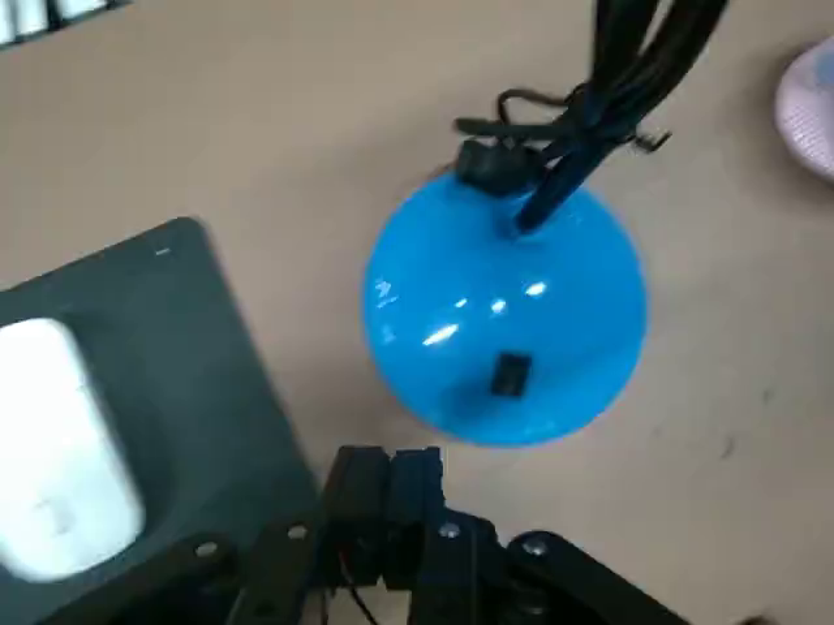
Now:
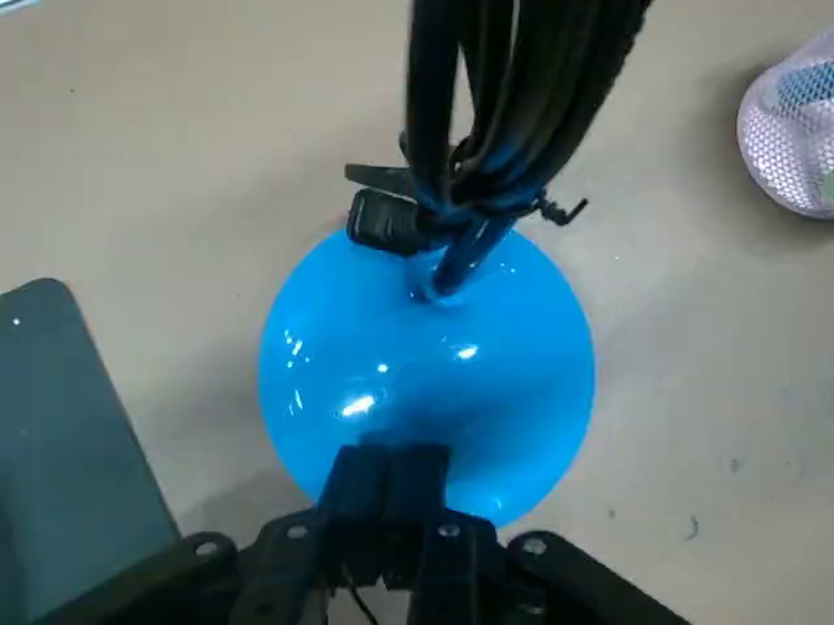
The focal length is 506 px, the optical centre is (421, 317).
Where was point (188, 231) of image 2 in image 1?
[302, 181]
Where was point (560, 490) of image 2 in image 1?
[614, 410]
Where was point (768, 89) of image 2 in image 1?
[808, 67]
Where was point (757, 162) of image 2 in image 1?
[792, 134]
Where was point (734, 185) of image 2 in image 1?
[771, 155]
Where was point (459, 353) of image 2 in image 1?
[532, 289]
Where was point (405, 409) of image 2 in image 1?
[486, 334]
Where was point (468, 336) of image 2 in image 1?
[539, 275]
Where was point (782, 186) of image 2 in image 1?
[815, 156]
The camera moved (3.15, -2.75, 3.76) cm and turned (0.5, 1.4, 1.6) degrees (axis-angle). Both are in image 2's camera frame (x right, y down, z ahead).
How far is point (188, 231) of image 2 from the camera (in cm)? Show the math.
In image 1: (302, 181)
Lens distortion: small
Corrected for the turn = (302, 181) rotated by (-0.5, -1.4, -1.6) degrees = (285, 188)
Disparity in x = 285 - 188 = 97 px
Pixels from centre = 285 - 421 = -136 px
Depth = (focal length × move right - pixels from centre × move ahead) / disparity = (506 × 3.15 - (-136) × 3.76) / 97 = (1593.9 - (-511.36)) / 97 = 2105.26 / 97 = 21.7 cm
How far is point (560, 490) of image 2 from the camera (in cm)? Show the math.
In image 1: (614, 410)
Lens distortion: small
Corrected for the turn = (614, 410) rotated by (-0.5, -1.4, -1.6) degrees = (603, 408)
Disparity in y = 408 - 490 = -82 px
Pixels from centre = 408 - 317 = 91 px
Depth = (focal length × move down - pixels from centre × move ahead) / disparity = (506 × (-2.75) - 91 × 3.76) / (-82) = (-1391.5 - 342.16) / (-82) = -1733.66 / (-82) = 21.1 cm
